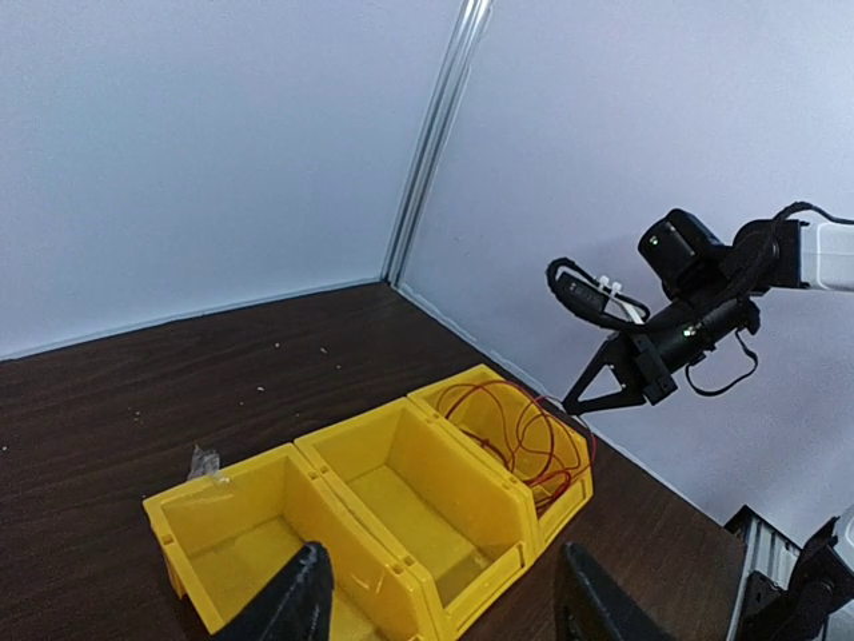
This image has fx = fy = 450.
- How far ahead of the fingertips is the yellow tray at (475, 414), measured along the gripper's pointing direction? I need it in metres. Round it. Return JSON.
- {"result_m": 0.34}
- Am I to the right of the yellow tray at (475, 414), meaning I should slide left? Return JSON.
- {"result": false}
